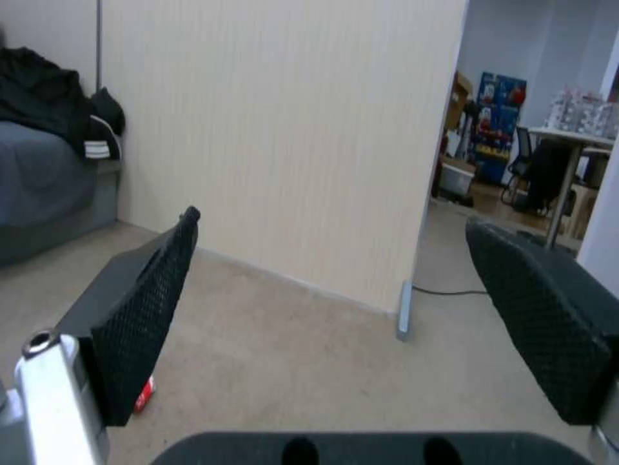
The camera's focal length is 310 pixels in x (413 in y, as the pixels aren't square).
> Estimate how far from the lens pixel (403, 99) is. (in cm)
102.5
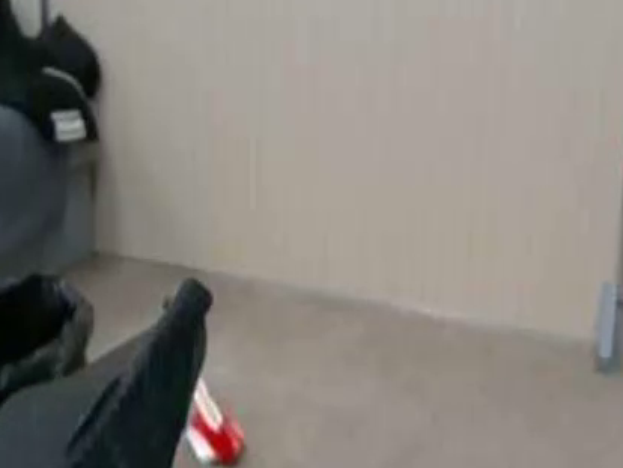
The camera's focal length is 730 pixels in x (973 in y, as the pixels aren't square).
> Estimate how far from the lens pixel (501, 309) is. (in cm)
157.4
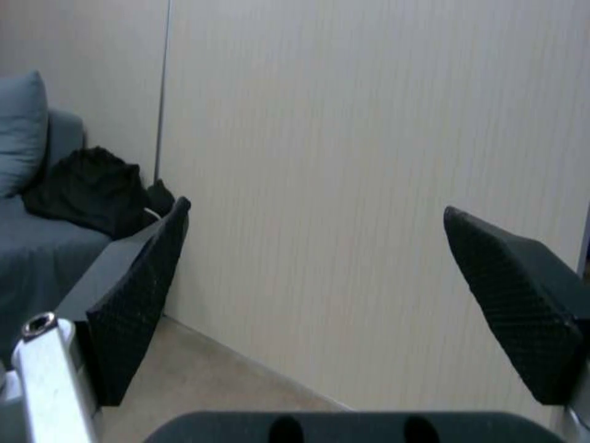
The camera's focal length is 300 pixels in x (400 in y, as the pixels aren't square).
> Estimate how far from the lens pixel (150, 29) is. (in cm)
114.3
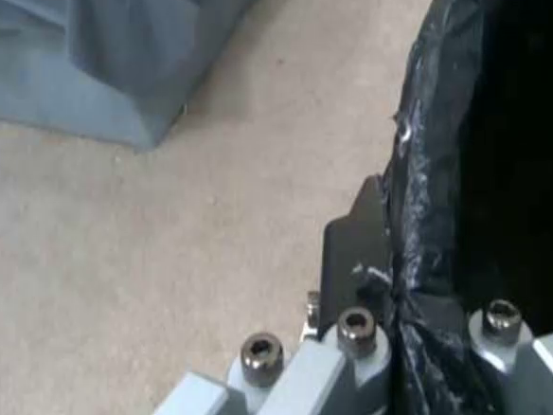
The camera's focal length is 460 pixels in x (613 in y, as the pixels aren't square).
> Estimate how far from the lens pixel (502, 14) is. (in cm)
12.7
